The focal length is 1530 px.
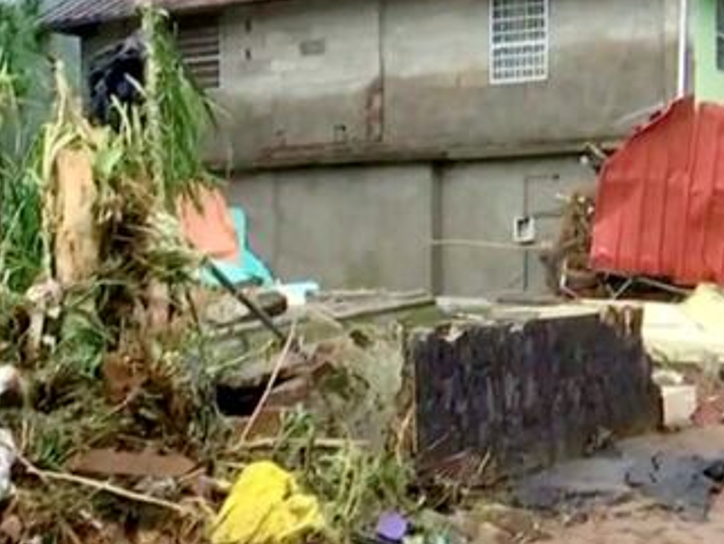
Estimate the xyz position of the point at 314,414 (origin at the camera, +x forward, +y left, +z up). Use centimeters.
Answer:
(701, 22, -65)

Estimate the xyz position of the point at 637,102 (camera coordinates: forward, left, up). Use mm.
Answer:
(17531, -3053, 1892)

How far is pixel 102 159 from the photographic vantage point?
234 inches

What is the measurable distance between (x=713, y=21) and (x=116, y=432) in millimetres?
13531

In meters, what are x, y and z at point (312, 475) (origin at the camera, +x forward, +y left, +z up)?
(6.39, 0.21, -0.85)

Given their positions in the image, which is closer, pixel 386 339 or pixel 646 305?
pixel 386 339

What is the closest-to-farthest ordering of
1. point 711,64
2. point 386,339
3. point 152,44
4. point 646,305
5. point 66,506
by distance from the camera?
point 66,506 → point 152,44 → point 386,339 → point 646,305 → point 711,64

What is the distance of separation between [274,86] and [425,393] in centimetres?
1174

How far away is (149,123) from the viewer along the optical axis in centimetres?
625

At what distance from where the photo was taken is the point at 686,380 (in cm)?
1282

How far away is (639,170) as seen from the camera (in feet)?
50.5

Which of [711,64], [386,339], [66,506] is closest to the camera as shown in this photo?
[66,506]

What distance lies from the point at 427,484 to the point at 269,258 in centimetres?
1176

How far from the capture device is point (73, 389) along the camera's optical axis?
19.2ft

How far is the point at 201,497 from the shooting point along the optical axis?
5771 millimetres

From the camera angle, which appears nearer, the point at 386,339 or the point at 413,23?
the point at 386,339

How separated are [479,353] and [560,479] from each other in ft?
3.33

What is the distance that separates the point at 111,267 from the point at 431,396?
2.71 meters

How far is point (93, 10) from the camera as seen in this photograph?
2003 centimetres

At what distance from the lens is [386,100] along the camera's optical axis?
740 inches

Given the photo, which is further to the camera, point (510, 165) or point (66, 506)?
point (510, 165)

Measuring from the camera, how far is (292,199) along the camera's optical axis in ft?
63.8

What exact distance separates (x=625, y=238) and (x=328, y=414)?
8.77 metres
